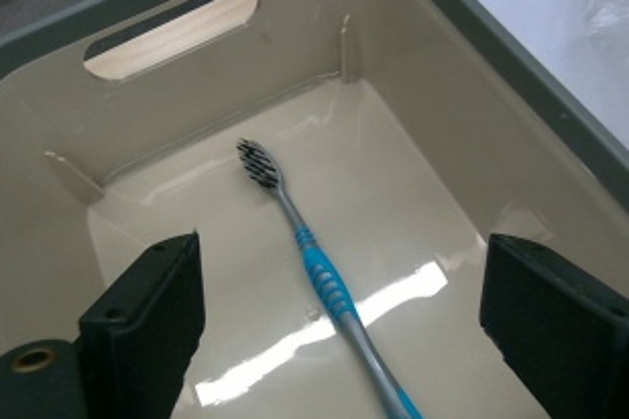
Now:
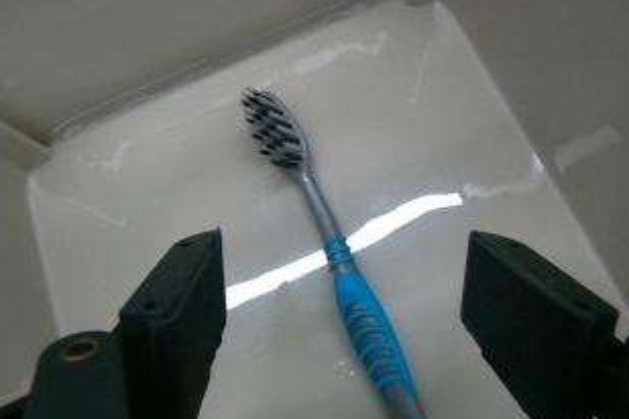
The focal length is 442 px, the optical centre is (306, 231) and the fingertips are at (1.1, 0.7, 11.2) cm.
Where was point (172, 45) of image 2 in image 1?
[187, 117]
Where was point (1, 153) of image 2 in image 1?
[73, 192]
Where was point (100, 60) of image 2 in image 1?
[142, 127]
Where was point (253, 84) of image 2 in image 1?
[244, 137]
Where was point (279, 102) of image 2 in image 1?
[261, 147]
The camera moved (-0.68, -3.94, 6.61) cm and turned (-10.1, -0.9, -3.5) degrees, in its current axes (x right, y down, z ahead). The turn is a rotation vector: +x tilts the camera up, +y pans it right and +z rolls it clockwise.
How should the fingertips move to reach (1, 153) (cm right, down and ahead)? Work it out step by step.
Same point in image 1: (73, 192)
Lens distortion: small
Corrected for the turn = (73, 192) rotated by (10.1, 0.9, 3.5) degrees = (79, 98)
Parallax in x = 79 - 1 = 78 px
Pixels from centre = 79 - 306 = -227 px
Depth = (focal length * move right - pixels from centre * move ahead) / parallax = (442 * (-0.68) - (-227) * 6.61) / 78 = (-300.56 - (-1500.47)) / 78 = 1199.91 / 78 = 15.4 cm
Right of the camera ~ -10.8 cm
Down from the camera ~ -2.7 cm
Offset = (right, down, depth) - fingertips = (-10.8, -2.7, 15.4) - (1.1, 0.7, 11.2) = (-11.9, -3.4, 4.2) cm
Between the fingers? no
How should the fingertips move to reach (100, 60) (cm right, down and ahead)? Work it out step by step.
Same point in image 1: (142, 127)
Lens distortion: small
Corrected for the turn = (142, 127) rotated by (10.1, 0.9, 3.5) degrees = (149, 31)
Parallax in x = 149 - 100 = 49 px
Pixels from centre = 149 - 306 = -157 px
Depth = (focal length * move right - pixels from centre * move ahead) / parallax = (442 * (-0.68) - (-157) * 6.61) / 49 = (-300.56 - (-1037.77)) / 49 = 737.21 / 49 = 15.0 cm
Right of the camera = (x - centre x) * depth / focal length = (100 - 306) * 15.0 / 442 = -7.0 cm
Down from the camera = (y - centre y) * depth / focal length = (60 - 231) * 15.0 / 442 = -5.8 cm
Offset = (right, down, depth) - fingertips = (-7.0, -5.8, 15.0) - (1.1, 0.7, 11.2) = (-8.1, -6.5, 3.8) cm
Between the fingers? no
